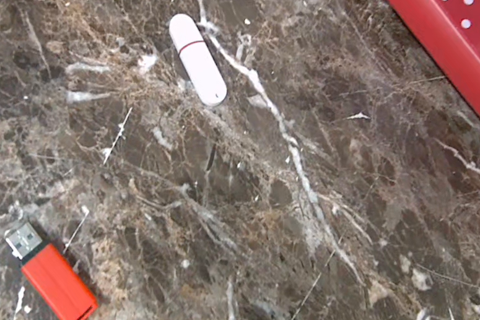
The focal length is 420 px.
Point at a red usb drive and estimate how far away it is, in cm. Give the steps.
Pixel: (49, 273)
Opposite edges: (13, 230), (86, 318)
Span in the image = √((86 - 13)² + (318 - 230)²) = 114 px
Physical span ≈ 5.4 cm
Distance = focal length · physical span / span in the image = 420 · 5.4 / 114 = 19.9 cm
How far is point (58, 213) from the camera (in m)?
0.220
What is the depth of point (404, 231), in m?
0.285
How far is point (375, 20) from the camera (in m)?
0.333
